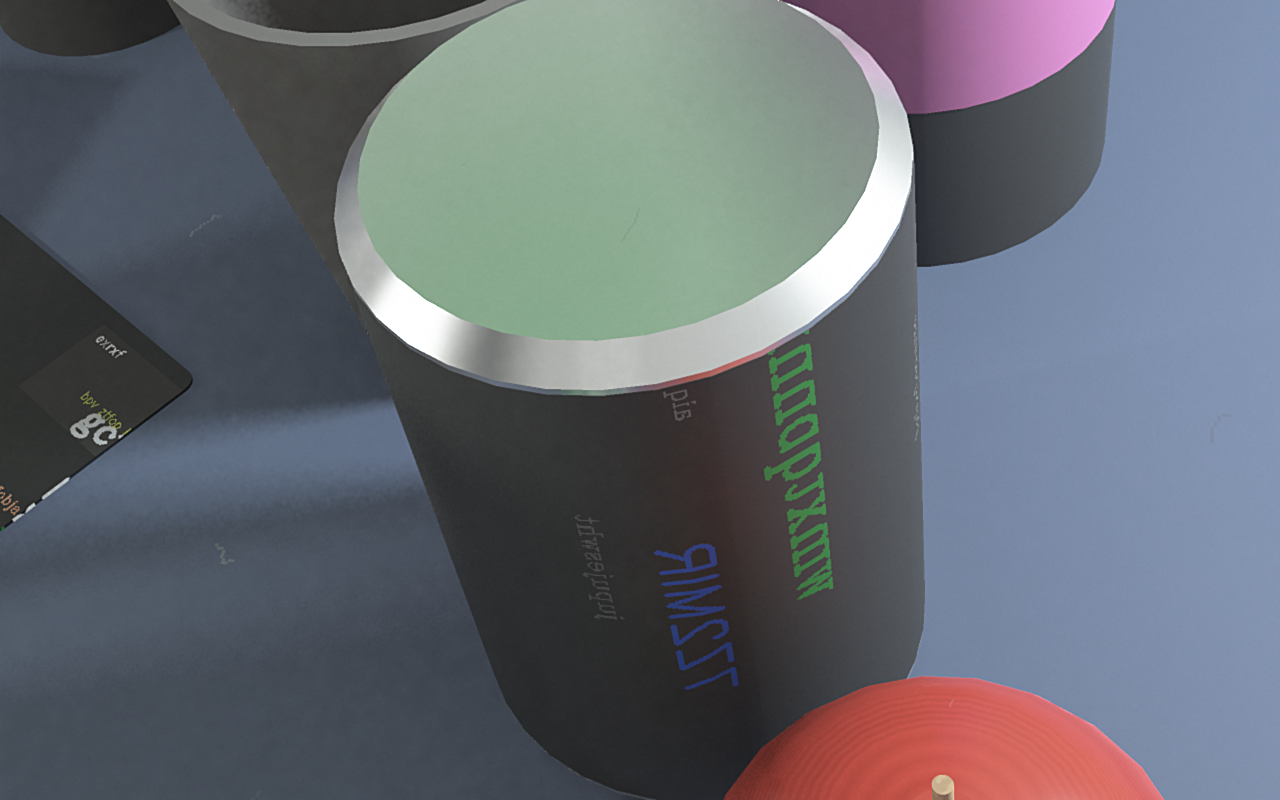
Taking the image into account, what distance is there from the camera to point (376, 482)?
1.131ft

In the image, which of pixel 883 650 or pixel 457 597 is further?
pixel 457 597

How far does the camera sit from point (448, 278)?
8.69 inches

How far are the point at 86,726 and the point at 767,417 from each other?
0.16m

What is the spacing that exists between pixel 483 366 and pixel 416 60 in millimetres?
81

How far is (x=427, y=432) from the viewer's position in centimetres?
23.7

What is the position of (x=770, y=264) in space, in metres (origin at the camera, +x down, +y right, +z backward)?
(-0.016, 0.015, -0.215)

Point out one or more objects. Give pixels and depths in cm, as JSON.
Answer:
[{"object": "can", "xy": [655, 367], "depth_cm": 21.1}]

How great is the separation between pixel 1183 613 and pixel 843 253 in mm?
121

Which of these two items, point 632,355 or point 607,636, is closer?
point 632,355

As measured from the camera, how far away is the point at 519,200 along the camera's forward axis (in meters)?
0.23

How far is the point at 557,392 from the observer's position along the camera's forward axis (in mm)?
213

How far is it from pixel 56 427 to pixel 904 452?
0.609 ft

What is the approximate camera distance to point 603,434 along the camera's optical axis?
21.8 cm

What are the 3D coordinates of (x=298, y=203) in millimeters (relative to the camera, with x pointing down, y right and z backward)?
(-34, -60, -324)

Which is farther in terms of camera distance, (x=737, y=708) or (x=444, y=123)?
(x=737, y=708)

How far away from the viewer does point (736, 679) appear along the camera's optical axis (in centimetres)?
26.2

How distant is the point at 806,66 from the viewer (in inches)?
9.31
